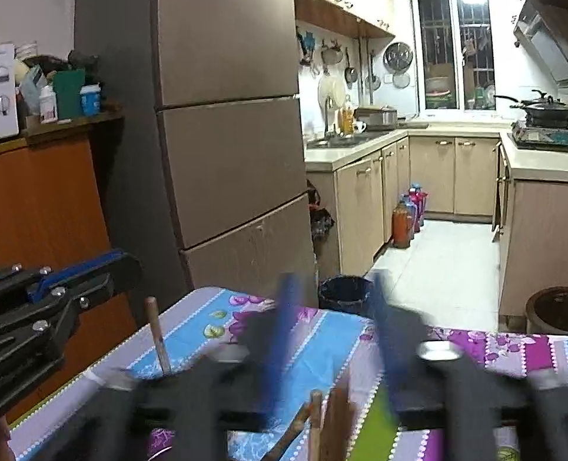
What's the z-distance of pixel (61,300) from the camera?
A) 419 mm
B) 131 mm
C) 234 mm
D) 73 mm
B) 131 mm
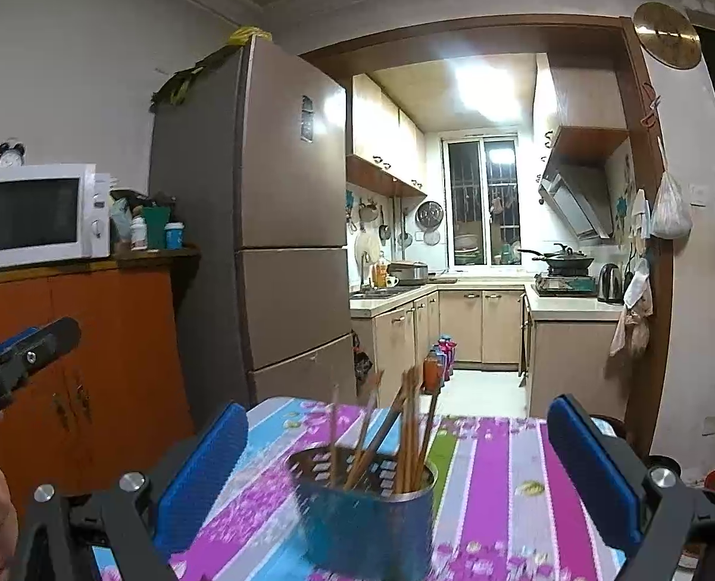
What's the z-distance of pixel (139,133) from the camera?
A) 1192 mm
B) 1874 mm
A) 1192 mm
